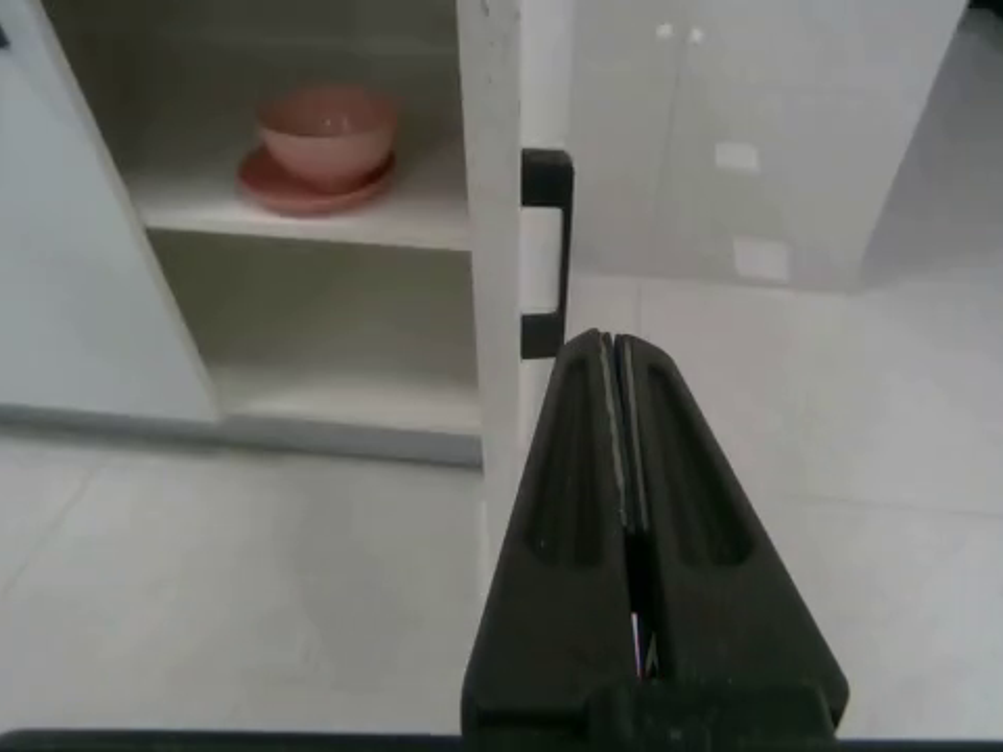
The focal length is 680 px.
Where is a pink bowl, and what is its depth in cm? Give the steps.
Position in the image: (310, 113)
Opposite edges: (264, 137), (393, 137)
Span in the image = 393 - 264 = 129 px
Actual span ≈ 13.5 cm
Distance from the camera = focal length * actual span / span in the image = 680 * 13.5 / 129 = 71.2 cm
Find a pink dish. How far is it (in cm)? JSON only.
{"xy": [278, 191], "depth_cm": 75.7}
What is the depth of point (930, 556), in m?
0.94
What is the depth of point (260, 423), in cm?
95.6
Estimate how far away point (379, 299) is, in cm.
110.6
